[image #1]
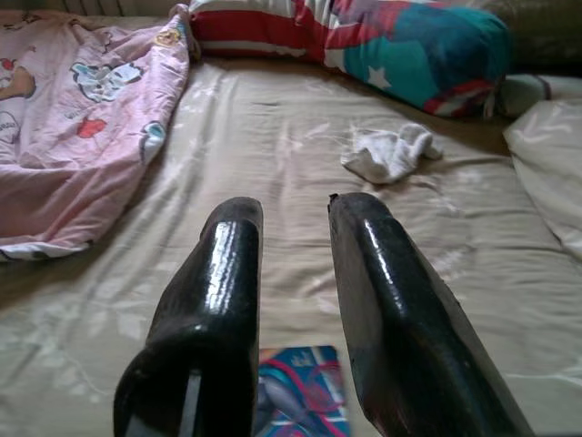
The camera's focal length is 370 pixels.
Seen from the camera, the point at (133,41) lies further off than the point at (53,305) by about 56.9 centimetres.
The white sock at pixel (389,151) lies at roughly 68.6 centimetres from the camera.
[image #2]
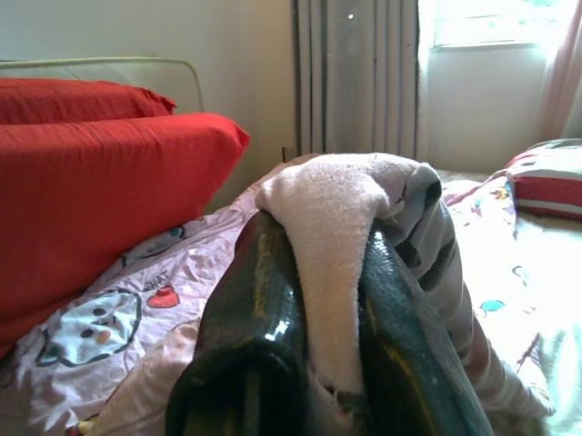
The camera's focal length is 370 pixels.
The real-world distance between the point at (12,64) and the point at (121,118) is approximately 26.6 centimetres.
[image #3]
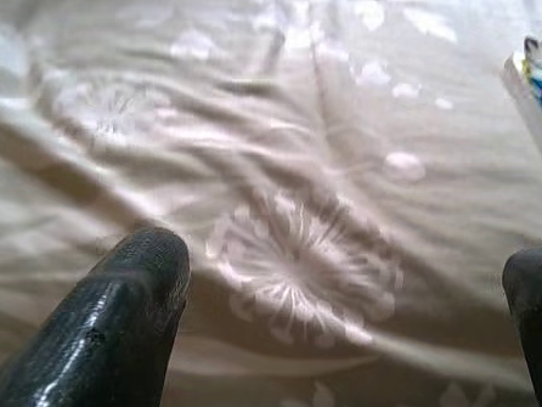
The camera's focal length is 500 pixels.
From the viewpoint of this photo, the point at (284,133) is 25.6 centimetres away.
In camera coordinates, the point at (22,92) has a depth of 25.6 centimetres.
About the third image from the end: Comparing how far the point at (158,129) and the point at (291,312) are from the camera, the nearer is the point at (291,312).
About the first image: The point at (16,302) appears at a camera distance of 47.0 centimetres.
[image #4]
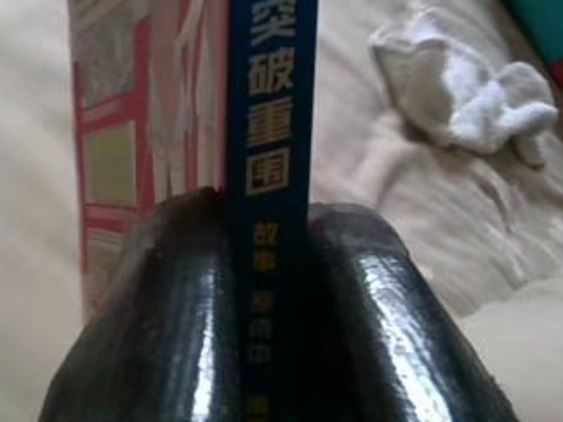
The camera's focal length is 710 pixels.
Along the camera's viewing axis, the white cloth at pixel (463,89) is 58.5 centimetres out.
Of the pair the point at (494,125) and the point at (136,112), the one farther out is the point at (494,125).
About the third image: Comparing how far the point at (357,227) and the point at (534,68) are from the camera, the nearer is the point at (357,227).
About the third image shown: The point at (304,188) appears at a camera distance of 23.6 centimetres.
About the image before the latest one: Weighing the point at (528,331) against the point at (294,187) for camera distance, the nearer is the point at (528,331).
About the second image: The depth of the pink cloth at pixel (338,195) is 7.1 centimetres.
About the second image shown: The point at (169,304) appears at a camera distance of 75.5 centimetres.
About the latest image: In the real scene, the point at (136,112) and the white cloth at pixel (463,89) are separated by 46.0 centimetres, point to point.
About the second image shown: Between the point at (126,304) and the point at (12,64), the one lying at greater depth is the point at (12,64).
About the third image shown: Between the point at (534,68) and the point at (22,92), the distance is 28.9 centimetres.
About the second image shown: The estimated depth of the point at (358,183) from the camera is 7.3 centimetres.
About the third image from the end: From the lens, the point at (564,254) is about 92.6 centimetres away.
